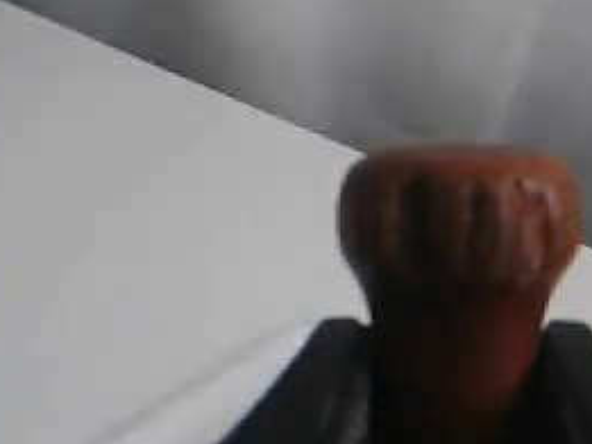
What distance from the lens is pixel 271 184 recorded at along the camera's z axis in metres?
0.770

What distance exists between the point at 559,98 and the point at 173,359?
35.5 cm

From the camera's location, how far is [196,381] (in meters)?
0.603

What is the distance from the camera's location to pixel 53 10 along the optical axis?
1048 millimetres

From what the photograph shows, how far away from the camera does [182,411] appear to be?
0.586 m

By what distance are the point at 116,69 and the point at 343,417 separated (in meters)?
0.825

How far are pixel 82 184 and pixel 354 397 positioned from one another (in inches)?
26.44

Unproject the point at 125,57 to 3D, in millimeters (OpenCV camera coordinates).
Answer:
(-136, -133, 918)

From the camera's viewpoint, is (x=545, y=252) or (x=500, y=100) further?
(x=500, y=100)

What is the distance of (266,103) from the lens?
3.165ft

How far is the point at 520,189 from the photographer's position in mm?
104

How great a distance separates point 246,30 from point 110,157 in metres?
0.209

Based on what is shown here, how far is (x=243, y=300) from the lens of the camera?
663 millimetres

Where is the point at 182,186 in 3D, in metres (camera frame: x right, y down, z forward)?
(-0.075, -0.024, 0.760)

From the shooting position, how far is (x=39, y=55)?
902 mm

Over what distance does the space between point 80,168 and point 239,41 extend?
232 mm

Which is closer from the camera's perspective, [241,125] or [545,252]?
[545,252]

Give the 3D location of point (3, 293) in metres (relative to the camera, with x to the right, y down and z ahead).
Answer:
(-0.161, 0.039, 0.657)

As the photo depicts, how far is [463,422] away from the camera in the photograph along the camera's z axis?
0.101m

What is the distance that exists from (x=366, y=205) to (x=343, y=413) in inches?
0.86
